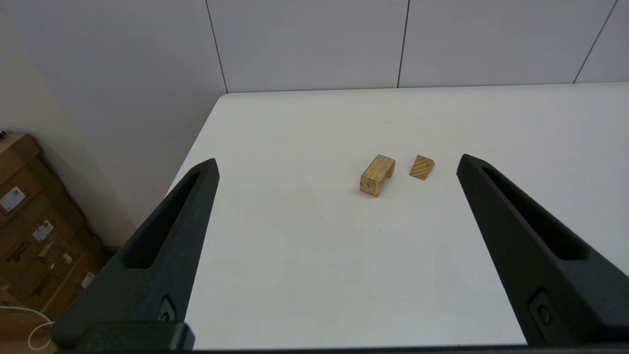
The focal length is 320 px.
Question: Find the distance between the point at <154, 307> and the point at <182, 22>. Use cm.
Answer: Approx. 71.0 centimeters

Question: The point at <182, 22> is how far from the camera (cm)?
Answer: Approx. 63.8 centimeters

Question: What's the z-distance of the point at <45, 187> from the camera (cm)?
Answer: Approx. 97.2 centimeters

Question: The point at <154, 307> — depth (cm)?
Answer: Approx. 6.9 centimeters

